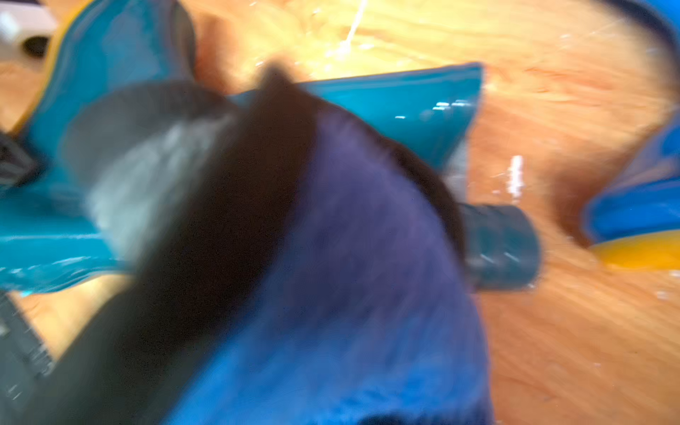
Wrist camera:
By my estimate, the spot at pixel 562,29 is 0.186 meters from the camera.
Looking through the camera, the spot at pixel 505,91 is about 0.182 meters away.
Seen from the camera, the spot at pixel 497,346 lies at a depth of 0.141 meters.
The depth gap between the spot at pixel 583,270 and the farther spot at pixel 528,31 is 0.050 meters.
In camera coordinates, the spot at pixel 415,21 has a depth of 0.218 meters.
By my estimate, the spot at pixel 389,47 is 0.217 meters from the camera.
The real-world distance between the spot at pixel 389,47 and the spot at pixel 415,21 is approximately 0.033 meters.
